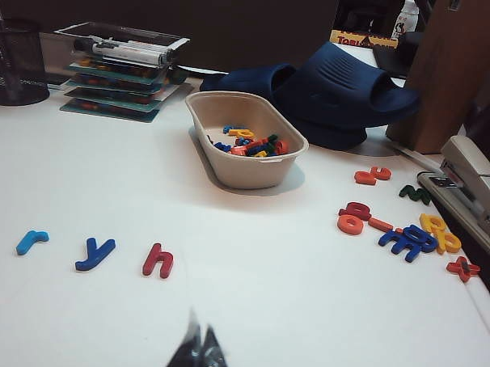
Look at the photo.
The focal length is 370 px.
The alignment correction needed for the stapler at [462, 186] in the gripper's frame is 251 millimetres to the right and 124 millimetres down.
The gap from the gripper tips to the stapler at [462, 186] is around 406 millimetres.
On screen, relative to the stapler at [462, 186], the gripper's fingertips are lower.
